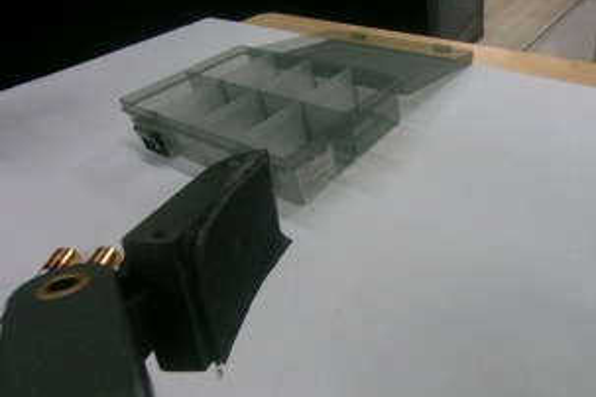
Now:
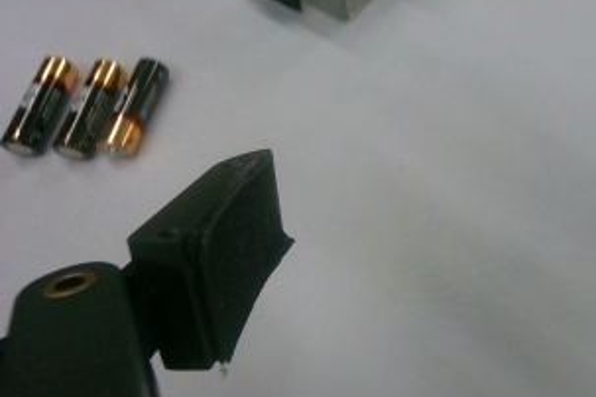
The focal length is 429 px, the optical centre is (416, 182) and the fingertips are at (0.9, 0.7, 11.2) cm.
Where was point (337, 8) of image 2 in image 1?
[294, 196]
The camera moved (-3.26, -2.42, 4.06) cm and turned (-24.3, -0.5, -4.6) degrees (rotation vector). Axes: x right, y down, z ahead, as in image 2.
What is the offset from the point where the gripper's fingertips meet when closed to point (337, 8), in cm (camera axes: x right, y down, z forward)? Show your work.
Match in image 1: (294, 196)
Lens distortion: small
With the camera's turn undone = (294, 196) rotated by (24.3, 0.5, 4.6) degrees = (295, -6)
Parallax in x = 295 - 337 = -42 px
Pixels from centre = 295 - 416 = -121 px
Depth = (focal length * move right - pixels from centre * move ahead) / parallax = (429 * (-3.26) - (-121) * 4.06) / (-42) = (-1398.54 - (-491.26)) / (-42) = -907.28 / (-42) = 21.6 cm
Right of the camera = (x - centre x) * depth / focal length = (337 - 416) * 21.6 / 429 = -4.0 cm
Down from the camera = (y - centre y) * depth / focal length = (8 - 182) * 21.6 / 429 = -8.8 cm
Offset = (right, down, depth) - fingertips = (-4.0, -8.8, 21.6) - (0.9, 0.7, 11.2) = (-4.9, -9.5, 10.4) cm
Between the fingers? no
